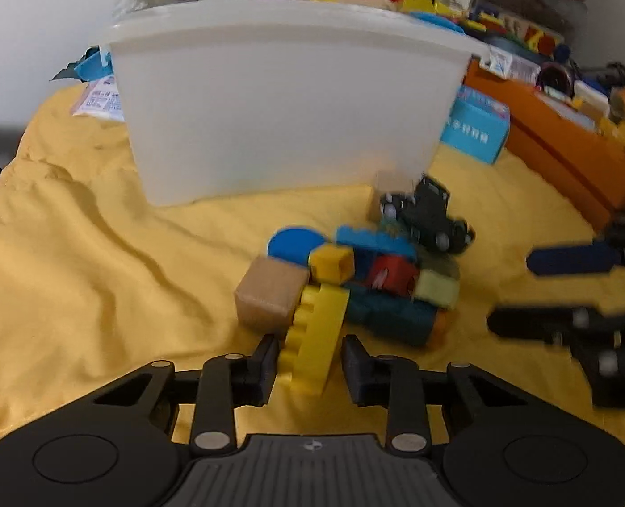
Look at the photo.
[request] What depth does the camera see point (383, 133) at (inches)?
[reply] about 9.2 in
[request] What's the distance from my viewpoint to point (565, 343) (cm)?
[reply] about 9.9 cm
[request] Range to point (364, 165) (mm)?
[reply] about 253 mm
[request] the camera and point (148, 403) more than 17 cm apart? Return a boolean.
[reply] false
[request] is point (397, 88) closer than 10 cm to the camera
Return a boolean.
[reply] false
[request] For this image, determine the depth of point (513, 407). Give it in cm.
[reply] about 6.3 cm
